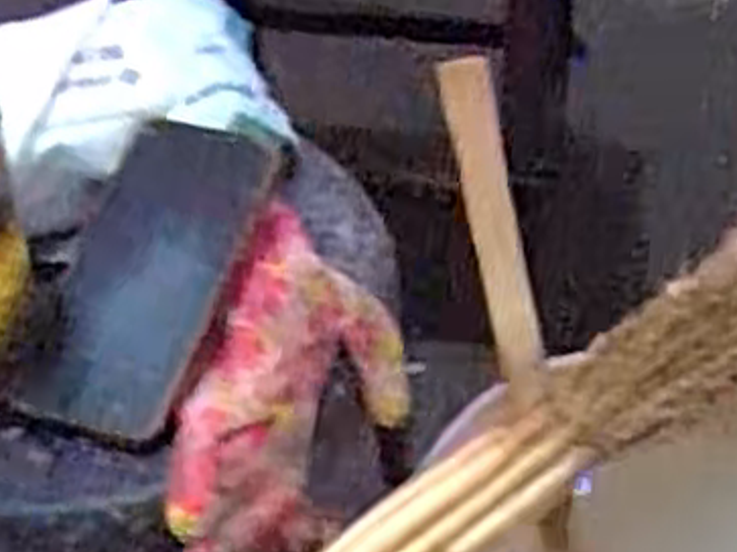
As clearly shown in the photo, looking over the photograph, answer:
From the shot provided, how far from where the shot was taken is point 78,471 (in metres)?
0.591

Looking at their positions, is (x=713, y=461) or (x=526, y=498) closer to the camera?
(x=526, y=498)

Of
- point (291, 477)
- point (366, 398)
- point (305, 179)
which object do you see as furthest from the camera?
point (305, 179)

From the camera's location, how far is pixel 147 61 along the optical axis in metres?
0.705

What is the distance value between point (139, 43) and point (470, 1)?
0.338m

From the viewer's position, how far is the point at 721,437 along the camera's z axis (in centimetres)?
68.0

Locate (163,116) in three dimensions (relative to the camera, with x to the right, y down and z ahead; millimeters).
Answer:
(-101, -79, 693)

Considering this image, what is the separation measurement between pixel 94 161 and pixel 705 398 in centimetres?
31.1

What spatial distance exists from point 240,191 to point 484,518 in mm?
188

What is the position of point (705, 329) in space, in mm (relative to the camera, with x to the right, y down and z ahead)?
(156, 25, 667)

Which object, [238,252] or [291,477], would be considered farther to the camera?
[238,252]

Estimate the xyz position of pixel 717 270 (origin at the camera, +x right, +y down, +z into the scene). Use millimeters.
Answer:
(166, -2, 690)

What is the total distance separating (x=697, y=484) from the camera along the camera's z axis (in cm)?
68.3

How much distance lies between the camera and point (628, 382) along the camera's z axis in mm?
664

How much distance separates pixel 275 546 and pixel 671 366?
0.211 meters

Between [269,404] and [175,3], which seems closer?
[269,404]

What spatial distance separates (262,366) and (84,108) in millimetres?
170

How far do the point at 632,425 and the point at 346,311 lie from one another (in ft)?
0.484

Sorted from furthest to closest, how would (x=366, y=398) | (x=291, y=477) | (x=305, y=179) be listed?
1. (x=305, y=179)
2. (x=366, y=398)
3. (x=291, y=477)

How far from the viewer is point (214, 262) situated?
657 millimetres

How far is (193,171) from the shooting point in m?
0.670

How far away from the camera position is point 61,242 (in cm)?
67.8

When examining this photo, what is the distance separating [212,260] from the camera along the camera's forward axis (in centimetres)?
65.8
